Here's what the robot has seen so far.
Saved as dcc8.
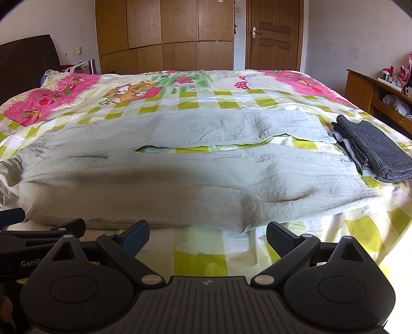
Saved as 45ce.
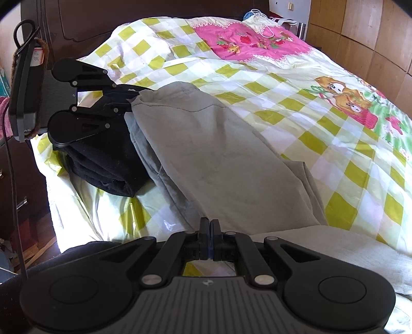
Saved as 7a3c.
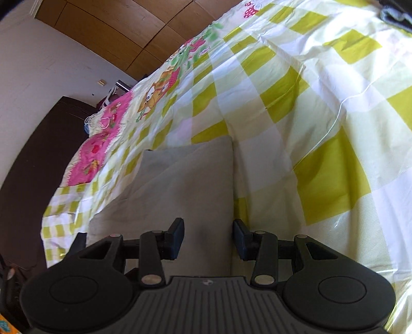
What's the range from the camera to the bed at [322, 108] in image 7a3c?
5.1 inches.

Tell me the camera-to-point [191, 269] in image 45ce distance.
7.7 inches.

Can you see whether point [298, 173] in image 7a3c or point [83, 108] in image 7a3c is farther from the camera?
Point [83, 108] in image 7a3c.

